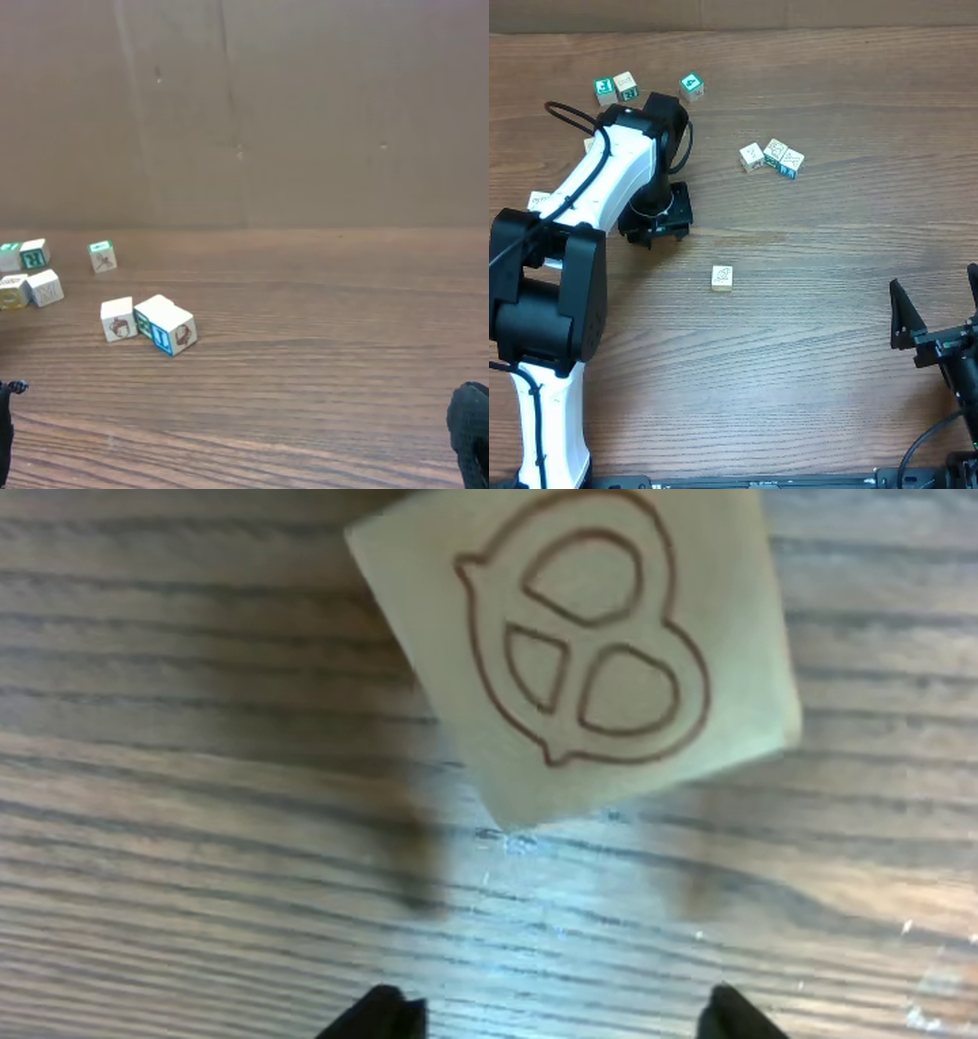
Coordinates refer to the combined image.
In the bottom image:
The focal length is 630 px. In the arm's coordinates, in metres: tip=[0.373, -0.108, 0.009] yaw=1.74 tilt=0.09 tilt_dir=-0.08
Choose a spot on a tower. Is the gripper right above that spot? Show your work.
Tower: at (576, 629)
Where the gripper would land: (536, 942)
Error right in the picture ≈ 0.004 m
Error up in the picture ≈ 0.064 m
Picture right, in the arm's axes = (cos(yaw), sin(yaw)) = (cos(1.74), sin(1.74)) = (-0.168, 0.986)
Picture up, in the arm's axes = (-sin(yaw), cos(yaw)) = (-0.986, -0.168)
Move = error right * picture right + error up * picture up = 0.004 * (-0.168, 0.986) + 0.064 * (-0.986, -0.168) = (-0.064, -0.007) m
Target = tip + move = (0.373, -0.108) + (-0.064, -0.007) = (0.309, -0.115) m
Length of the move = sqrt((-0.064)^2 + (-0.007)^2) = 0.064 m
Lined up (within 0.02 m)? 0.064 >= 0.02, so no
